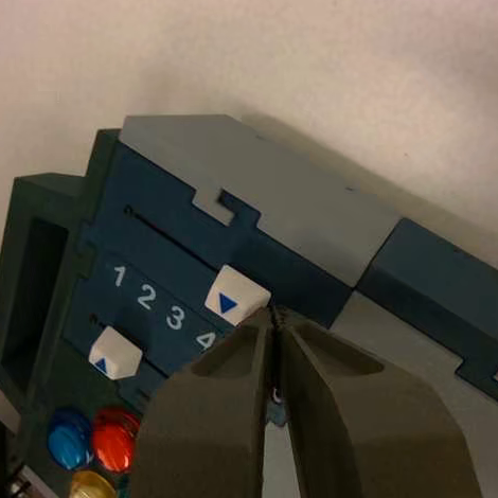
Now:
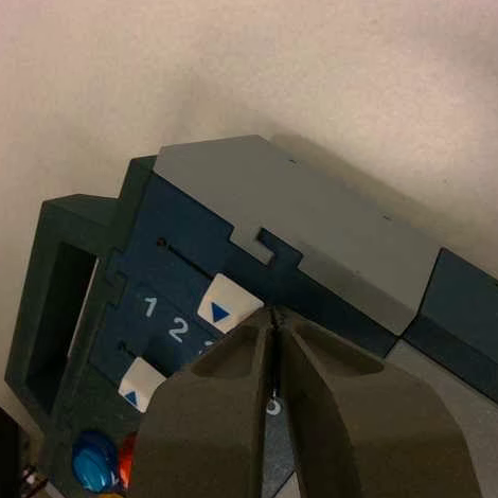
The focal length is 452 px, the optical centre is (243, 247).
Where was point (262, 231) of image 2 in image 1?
[222, 193]
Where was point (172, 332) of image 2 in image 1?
[140, 299]
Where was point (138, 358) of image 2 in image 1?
[108, 327]
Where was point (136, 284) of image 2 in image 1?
[105, 254]
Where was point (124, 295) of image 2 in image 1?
[94, 265]
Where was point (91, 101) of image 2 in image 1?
[67, 89]
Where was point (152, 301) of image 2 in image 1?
[120, 270]
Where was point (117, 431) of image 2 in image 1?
[90, 404]
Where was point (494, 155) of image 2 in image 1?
[450, 126]
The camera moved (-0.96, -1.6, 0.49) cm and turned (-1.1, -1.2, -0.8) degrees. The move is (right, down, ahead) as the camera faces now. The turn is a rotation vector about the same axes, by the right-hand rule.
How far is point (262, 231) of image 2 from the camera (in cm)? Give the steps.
Match in image 1: (222, 193)
Lens distortion: small
With the camera's turn undone = (222, 193) rotated by (1.1, 1.2, 0.8) degrees = (232, 184)
Parallax in y = 184 − 231 = -47 px
Pixels from centre = 184 − 247 = -63 px
Depth = (focal length × move down − pixels from centre × move ahead) ÷ parallax = (452 × (-1.6) − (-63) × 0.49) ÷ (-47) = (-723.2 − (-30.87)) ÷ (-47) = -692.33 ÷ (-47) = 14.7 cm
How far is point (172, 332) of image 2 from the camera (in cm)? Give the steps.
Match in image 1: (140, 299)
Lens distortion: small
With the camera's turn undone = (140, 299) rotated by (1.1, 1.2, 0.8) degrees = (149, 289)
Parallax in y = 289 − 332 = -43 px
Pixels from centre = 289 − 247 = 42 px
Depth = (focal length × move down − pixels from centre × move ahead) ÷ parallax = (452 × (-1.6) − 42 × 0.49) ÷ (-43) = (-723.2 − 20.58) ÷ (-43) = -743.78 ÷ (-43) = 17.3 cm
